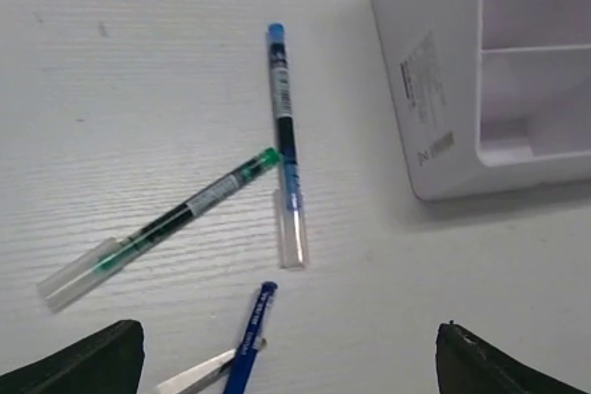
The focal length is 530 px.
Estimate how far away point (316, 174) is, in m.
0.305
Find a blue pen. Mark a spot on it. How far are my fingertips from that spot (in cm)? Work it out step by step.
Where the fingertips would meet: at (286, 335), depth ≈ 14.9 cm
Blue pen: at (290, 203), depth ≈ 29.5 cm
Forward = object depth − fingertip depth = 29.5 − 14.9 = 14.6 cm
Right of the fingertips ≈ -0.3 cm
Down from the fingertips ≈ -5.7 cm
Straight-line distance = √(forward² + right² + down²) = √(14.6² + (-0.3)² + (-5.7)²) = 15.7 cm
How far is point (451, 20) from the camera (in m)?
0.252
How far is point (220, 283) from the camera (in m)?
0.281
